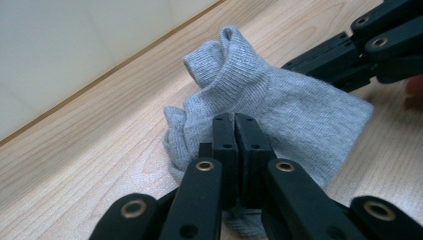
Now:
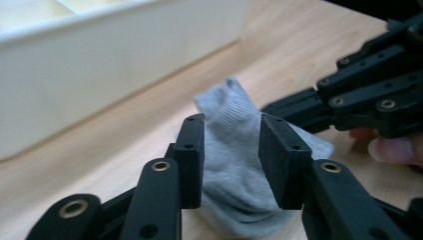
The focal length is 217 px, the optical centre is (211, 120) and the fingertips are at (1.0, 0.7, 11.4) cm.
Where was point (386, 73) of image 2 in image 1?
out of view
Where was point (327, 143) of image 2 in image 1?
[365, 105]
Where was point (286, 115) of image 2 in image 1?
[308, 71]
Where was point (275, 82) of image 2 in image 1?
[292, 33]
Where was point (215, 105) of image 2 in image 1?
[214, 64]
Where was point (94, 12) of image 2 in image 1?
out of view
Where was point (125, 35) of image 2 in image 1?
out of view
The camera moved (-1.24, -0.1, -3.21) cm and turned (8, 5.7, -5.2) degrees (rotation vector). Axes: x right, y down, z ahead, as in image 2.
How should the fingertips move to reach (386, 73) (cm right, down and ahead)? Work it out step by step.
Match in image 1: out of view, so can't triangulate
Estimated depth ~ 12.6 cm
Right of the camera = (x - centre x) * depth / focal length = (386 - 211) * 12.6 / 217 = 10.2 cm
Down from the camera = (y - centre y) * depth / focal length = (73 - 120) * 12.6 / 217 = -2.7 cm
Offset = (right, down, depth) - fingertips = (10.2, -2.7, 12.6) - (1.0, 0.7, 11.4) = (9.2, -3.4, 1.2) cm
Would the fingertips close on that exact spot? no
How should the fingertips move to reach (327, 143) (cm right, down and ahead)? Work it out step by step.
Match in image 1: (365, 105)
Lens distortion: small
Without the rotation = (365, 105) rotated by (-8, -5.7, 5.2) degrees = (335, 148)
Parallax in x = 335 - 327 = 8 px, too small to triangulate
Estimated depth ~ 10.9 cm
Right of the camera = (x - centre x) * depth / focal length = (327 - 211) * 10.9 / 217 = 5.8 cm
Down from the camera = (y - centre y) * depth / focal length = (143 - 120) * 10.9 / 217 = 1.2 cm
Offset = (right, down, depth) - fingertips = (5.8, 1.2, 10.9) - (1.0, 0.7, 11.4) = (4.8, 0.5, -0.5) cm
Would the fingertips close on that exact spot? maybe
